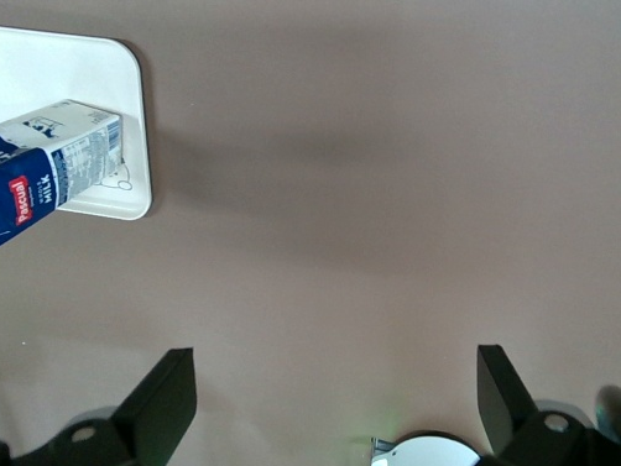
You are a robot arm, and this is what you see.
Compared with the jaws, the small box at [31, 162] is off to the left.
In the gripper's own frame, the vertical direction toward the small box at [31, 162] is up.
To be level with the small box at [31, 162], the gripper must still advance 27.9 centimeters.
